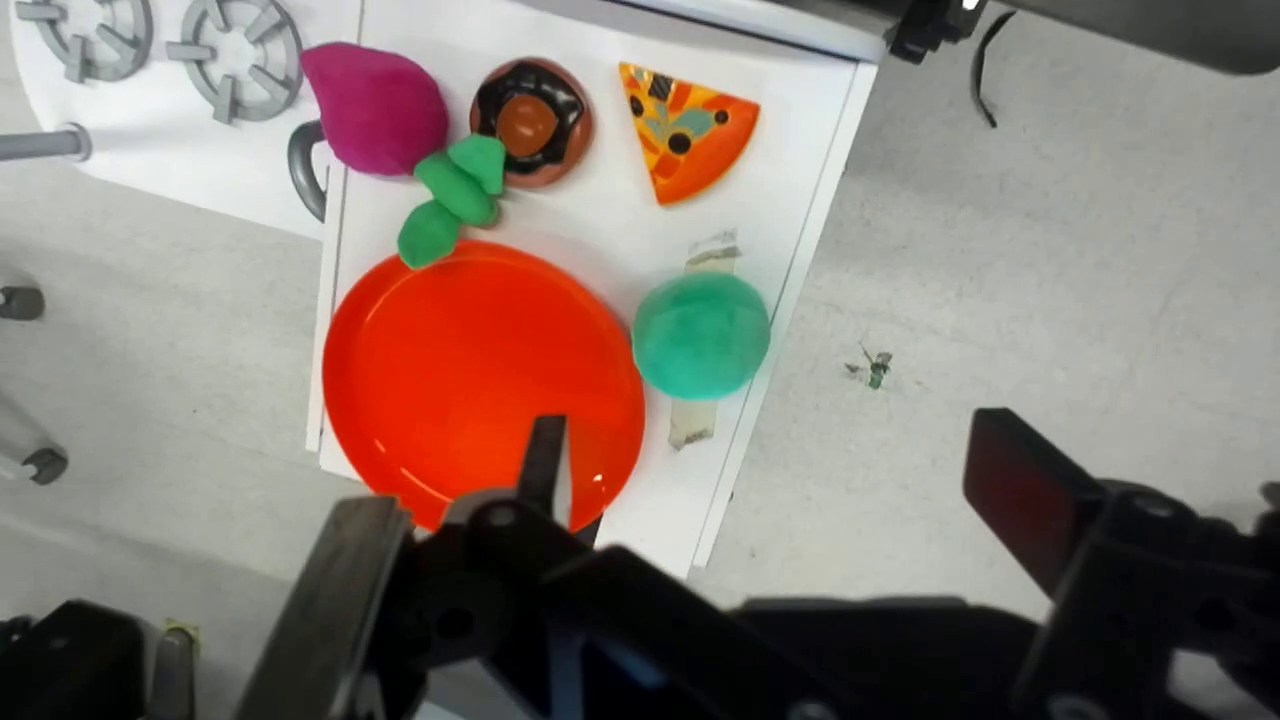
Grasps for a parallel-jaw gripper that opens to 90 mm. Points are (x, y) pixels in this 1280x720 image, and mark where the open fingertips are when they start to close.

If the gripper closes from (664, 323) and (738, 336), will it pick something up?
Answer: No

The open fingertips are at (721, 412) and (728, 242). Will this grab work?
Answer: Yes

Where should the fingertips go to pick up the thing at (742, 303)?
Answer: [[616, 308], [788, 351]]

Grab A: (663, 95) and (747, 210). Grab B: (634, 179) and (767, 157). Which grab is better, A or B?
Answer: B

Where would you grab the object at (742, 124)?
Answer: [[622, 150], [780, 110]]

